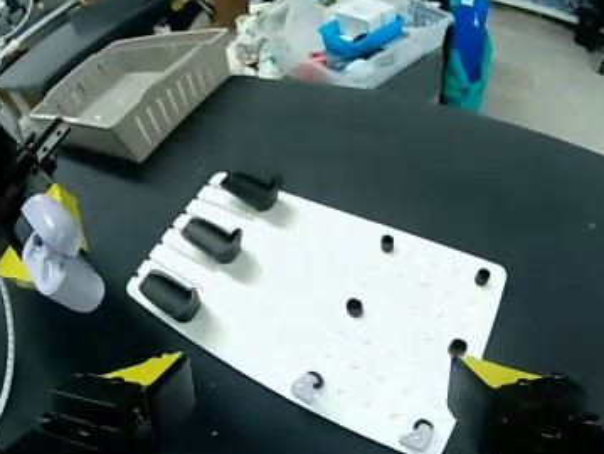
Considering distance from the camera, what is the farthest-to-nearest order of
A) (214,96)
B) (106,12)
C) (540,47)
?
(540,47) > (106,12) > (214,96)

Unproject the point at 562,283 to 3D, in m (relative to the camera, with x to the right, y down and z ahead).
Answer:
(0.216, 0.047, 0.235)

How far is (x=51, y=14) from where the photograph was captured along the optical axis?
239.8 cm

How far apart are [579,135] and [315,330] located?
1.80 meters

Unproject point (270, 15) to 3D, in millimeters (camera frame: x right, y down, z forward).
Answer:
(-107, -658, 965)

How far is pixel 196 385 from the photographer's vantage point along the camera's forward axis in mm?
250

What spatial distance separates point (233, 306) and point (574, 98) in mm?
2138

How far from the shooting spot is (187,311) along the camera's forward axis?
0.25 m

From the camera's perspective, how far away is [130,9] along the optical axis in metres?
1.11

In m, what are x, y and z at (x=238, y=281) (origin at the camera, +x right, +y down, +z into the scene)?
(-0.054, 0.046, 0.291)

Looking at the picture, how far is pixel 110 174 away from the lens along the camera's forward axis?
0.44 metres

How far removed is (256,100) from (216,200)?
0.19m

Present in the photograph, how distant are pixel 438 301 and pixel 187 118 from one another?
1.340 feet

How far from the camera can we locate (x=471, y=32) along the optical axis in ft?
3.27

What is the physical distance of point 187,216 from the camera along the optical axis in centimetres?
34.6

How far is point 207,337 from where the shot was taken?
267mm

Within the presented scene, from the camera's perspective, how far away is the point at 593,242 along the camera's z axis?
9.73 inches

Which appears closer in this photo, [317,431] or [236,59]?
[317,431]

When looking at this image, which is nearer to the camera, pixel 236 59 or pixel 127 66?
pixel 127 66

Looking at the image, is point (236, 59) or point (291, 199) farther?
point (236, 59)

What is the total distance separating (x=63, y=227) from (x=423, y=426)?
211 mm

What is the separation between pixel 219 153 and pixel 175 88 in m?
0.13

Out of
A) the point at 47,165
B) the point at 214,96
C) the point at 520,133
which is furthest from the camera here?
the point at 214,96
